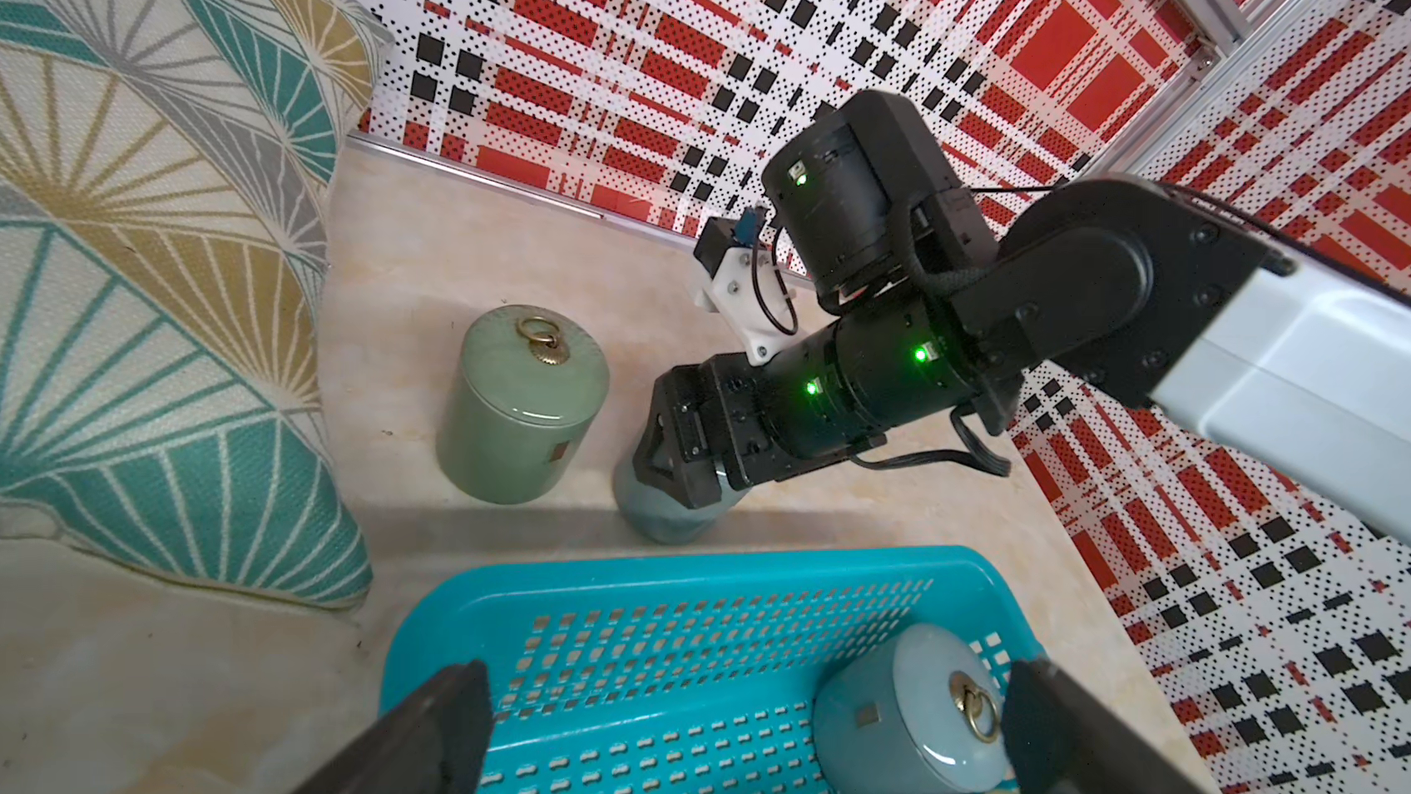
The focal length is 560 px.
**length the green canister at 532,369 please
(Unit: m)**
roughly 0.112 m

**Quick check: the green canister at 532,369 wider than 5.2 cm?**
yes

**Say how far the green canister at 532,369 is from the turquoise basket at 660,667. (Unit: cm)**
roughly 16.1 cm

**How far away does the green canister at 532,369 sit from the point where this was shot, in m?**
roughly 0.302 m

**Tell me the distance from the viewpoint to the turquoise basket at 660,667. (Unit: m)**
roughly 0.290 m

